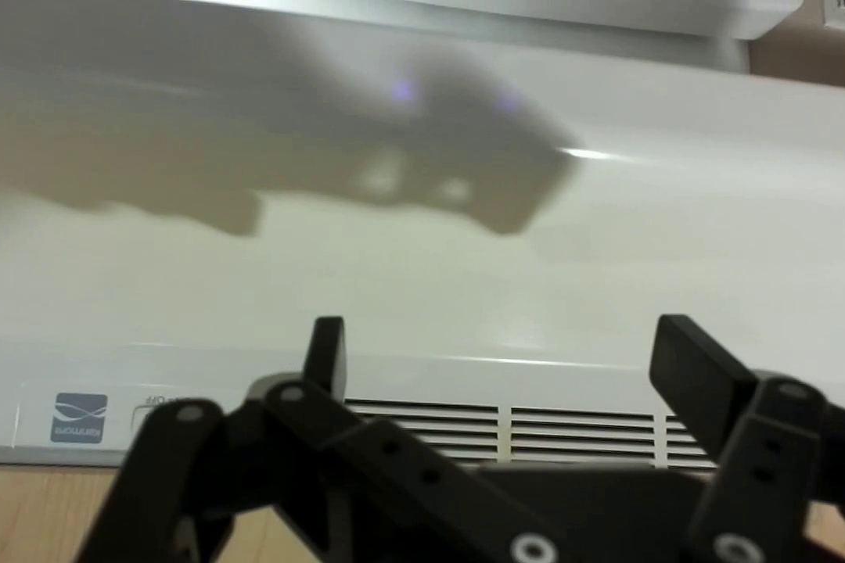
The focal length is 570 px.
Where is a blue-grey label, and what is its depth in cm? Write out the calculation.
Position in the image: (80, 409)
Opposite edges: (53, 417), (104, 419)
Span in pixels = sqrt((104 - 53)^2 + (419 - 417)^2) = 51 px
Physical span: about 2.3 cm
Depth = focal length * physical span / span in pixels = 570 * 2.3 / 51 = 25.7 cm
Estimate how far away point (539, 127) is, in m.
0.19
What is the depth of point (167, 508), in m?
0.08
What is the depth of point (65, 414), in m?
0.27
